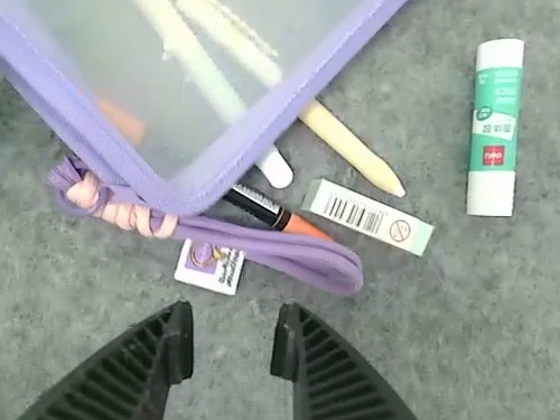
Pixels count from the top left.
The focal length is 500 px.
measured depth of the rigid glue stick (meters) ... 0.23
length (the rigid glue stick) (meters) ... 0.08
